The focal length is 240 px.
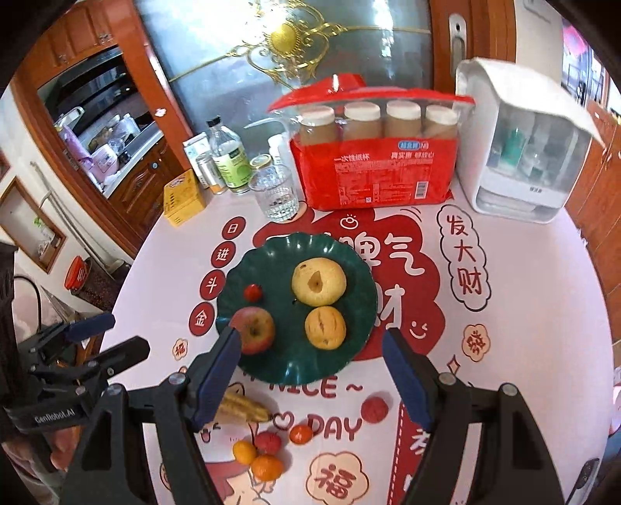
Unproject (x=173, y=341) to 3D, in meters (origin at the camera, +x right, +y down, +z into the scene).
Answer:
(-0.246, 0.132, 0.358)

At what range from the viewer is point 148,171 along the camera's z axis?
45.56 inches

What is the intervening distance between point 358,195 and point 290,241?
145 mm

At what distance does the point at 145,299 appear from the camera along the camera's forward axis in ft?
1.394

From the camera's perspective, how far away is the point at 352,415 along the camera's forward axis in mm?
256

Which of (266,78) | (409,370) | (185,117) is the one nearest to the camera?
(409,370)

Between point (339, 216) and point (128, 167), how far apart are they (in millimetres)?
1345

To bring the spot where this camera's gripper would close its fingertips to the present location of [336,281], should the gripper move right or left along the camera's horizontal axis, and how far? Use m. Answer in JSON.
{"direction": "right", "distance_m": 0.031}

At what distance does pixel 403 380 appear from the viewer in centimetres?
8.5

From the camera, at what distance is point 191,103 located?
17.34 inches

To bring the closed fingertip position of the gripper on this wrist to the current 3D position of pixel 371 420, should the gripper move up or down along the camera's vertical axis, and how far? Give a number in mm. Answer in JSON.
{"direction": "down", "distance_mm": 145}

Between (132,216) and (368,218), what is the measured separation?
53.57 inches

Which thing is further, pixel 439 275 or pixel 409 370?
pixel 439 275

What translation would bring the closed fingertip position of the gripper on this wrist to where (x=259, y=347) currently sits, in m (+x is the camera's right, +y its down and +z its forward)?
(-0.067, 0.066, 0.158)

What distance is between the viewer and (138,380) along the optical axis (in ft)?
1.061

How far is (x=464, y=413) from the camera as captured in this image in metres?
0.053

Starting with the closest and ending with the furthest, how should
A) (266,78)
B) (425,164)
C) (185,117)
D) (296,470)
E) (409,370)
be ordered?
(409,370) → (296,470) → (425,164) → (266,78) → (185,117)

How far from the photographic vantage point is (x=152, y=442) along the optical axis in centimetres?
25.5

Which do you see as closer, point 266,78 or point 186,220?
point 266,78

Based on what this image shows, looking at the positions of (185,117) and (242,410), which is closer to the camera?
(242,410)

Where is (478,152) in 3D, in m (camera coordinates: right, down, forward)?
(0.281, -0.194, 0.290)

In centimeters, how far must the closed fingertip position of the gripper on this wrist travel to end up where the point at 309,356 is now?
19.2

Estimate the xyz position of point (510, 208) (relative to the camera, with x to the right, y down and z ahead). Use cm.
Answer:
(40.3, -12.0, 34.2)

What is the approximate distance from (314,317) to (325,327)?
0.063 feet

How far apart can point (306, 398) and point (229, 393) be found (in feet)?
0.337

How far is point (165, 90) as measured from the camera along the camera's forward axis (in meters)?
0.376

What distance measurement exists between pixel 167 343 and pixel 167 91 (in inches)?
22.83
